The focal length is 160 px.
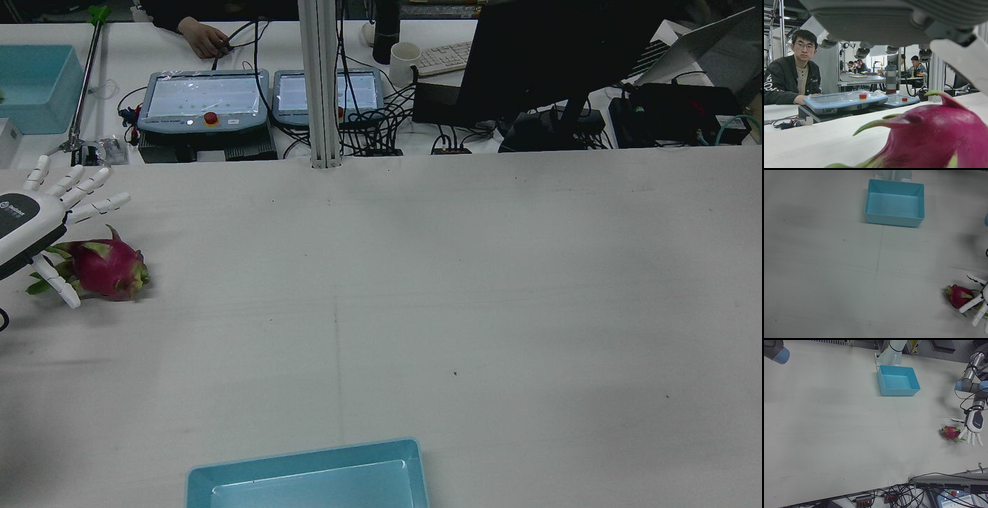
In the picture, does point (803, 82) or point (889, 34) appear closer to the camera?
point (889, 34)

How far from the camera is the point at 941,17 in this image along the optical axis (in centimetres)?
7.0

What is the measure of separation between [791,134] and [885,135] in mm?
194

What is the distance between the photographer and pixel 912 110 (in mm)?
176

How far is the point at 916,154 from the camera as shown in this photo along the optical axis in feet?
0.488

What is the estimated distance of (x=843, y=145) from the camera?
0.293m

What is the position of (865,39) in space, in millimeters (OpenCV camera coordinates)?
(-7, -27, 98)

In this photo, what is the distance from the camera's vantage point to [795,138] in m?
0.317

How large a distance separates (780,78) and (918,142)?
1.229 m

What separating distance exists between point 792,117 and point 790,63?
69.5cm

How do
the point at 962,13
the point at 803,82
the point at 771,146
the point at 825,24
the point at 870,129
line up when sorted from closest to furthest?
the point at 962,13
the point at 825,24
the point at 771,146
the point at 870,129
the point at 803,82

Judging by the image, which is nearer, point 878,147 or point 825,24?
point 825,24

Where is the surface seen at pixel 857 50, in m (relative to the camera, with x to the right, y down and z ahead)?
(-0.022, -0.039, 0.192)

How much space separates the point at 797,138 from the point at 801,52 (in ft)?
3.488

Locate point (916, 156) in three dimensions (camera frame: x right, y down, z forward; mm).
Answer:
(37, 67, 148)

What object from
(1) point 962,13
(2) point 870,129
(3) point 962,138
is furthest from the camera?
(2) point 870,129

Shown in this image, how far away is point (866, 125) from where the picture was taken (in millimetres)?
160

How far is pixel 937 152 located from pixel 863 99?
46.6 centimetres

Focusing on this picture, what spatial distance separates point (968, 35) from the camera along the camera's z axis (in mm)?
77

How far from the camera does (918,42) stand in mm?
100

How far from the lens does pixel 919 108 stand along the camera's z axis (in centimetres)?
17.7

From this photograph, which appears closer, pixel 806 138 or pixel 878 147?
pixel 878 147
